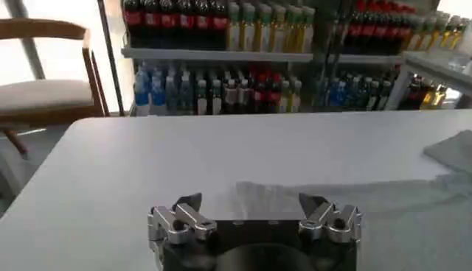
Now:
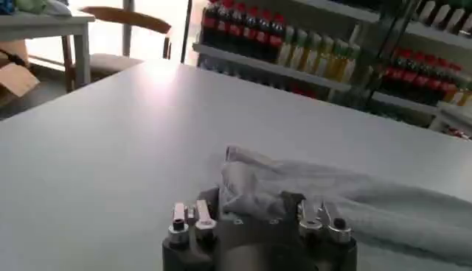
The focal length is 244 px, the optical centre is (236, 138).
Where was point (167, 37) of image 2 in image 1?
[85, 46]
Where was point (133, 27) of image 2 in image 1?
[34, 38]
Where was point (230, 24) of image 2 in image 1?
[161, 15]
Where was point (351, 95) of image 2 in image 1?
[316, 64]
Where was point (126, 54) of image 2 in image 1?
[40, 77]
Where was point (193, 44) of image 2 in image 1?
[122, 50]
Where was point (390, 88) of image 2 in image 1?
[351, 47]
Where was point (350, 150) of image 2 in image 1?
[411, 214]
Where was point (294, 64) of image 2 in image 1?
[248, 45]
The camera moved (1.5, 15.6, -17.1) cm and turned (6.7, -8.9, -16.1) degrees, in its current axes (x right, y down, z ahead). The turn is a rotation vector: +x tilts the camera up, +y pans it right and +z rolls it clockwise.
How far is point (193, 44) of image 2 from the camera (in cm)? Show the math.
In image 1: (122, 50)
Lens distortion: small
Corrected for the turn = (122, 50) rotated by (-6.7, 8.9, 16.1) degrees = (190, 64)
Shift in y = 64 - 44 = 20 px
Pixels from centre = 64 - 138 = -74 px
Depth = (focal length × move down - pixels from centre × move ahead) / shift = (244 × 15.6 - (-74) × (-17.1)) / 20 = (3806.4 - 1265.4) / 20 = 2541 / 20 = 127.0 cm
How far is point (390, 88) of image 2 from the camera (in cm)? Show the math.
In image 1: (351, 47)
Lens distortion: small
Corrected for the turn = (351, 47) rotated by (-6.7, 8.9, 16.1) degrees = (416, 114)
Shift in x = 416 - 390 = 26 px
Pixels from centre = 416 - 236 = 180 px
Depth = (focal length × move right - pixels from centre × move ahead) / shift = (244 × 1.5 - 180 × (-17.1)) / 26 = (366 - (-3078)) / 26 = 3444 / 26 = 132.5 cm
